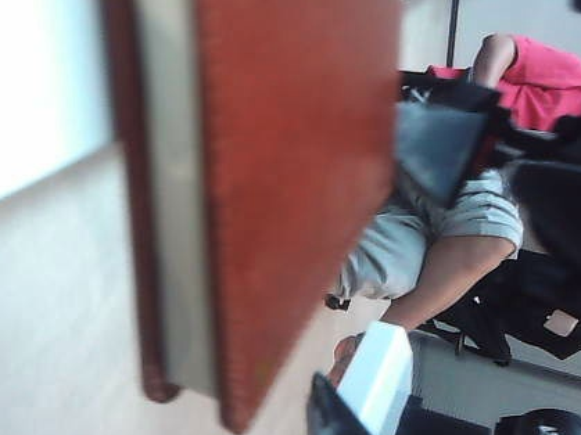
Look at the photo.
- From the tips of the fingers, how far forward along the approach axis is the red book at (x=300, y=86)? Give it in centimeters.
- 6 cm
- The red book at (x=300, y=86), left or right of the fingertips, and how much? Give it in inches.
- Right: 1 in
